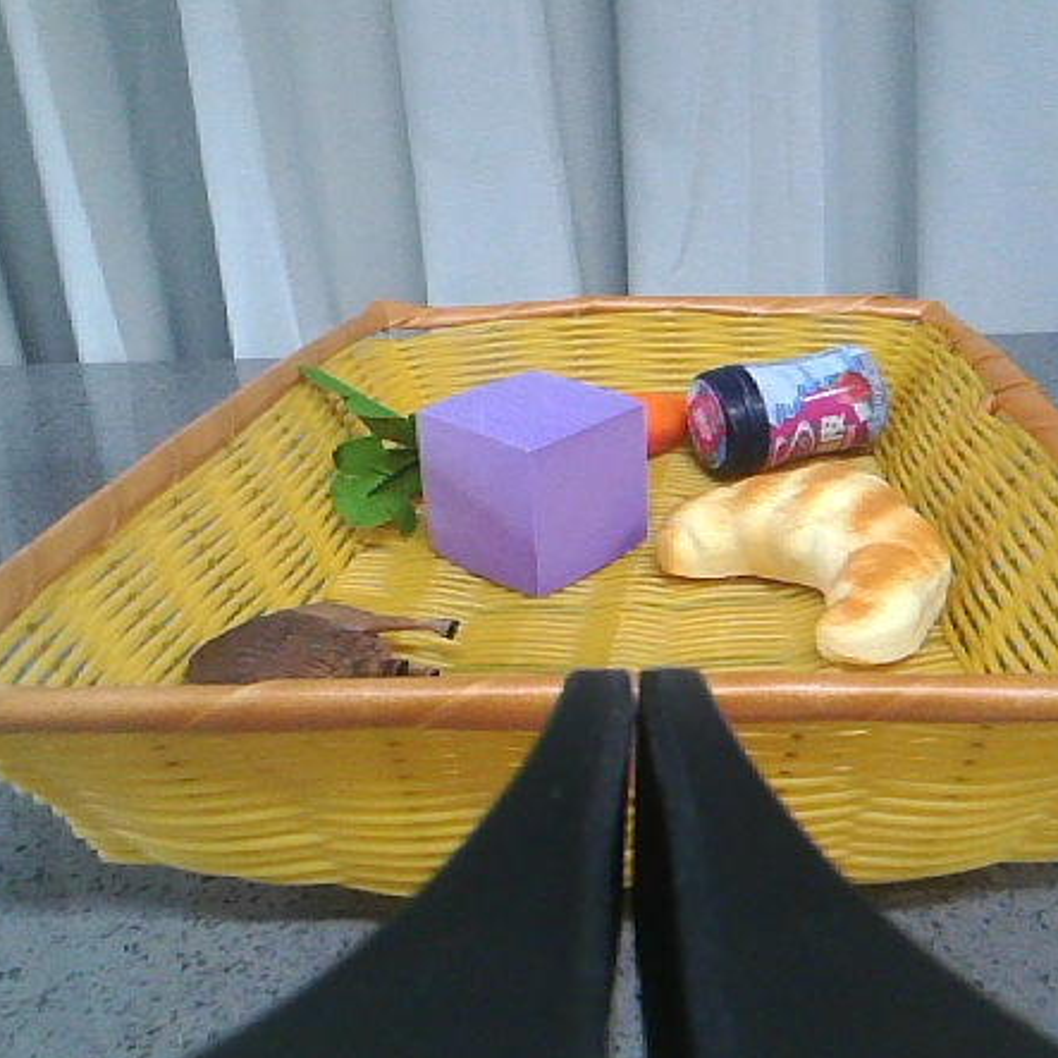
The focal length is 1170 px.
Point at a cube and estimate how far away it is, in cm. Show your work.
Location: (533, 457)
Edges: (426, 495), (645, 472)
Size in the image = √((645 - 426)² + (495 - 472)²) = 220 px
Actual size ≈ 7.9 cm
Depth = focal length × actual size / size in the image = 1170 × 7.9 / 220 = 42.0 cm
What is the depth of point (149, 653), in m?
0.312
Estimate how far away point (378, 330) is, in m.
0.530
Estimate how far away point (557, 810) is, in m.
0.085
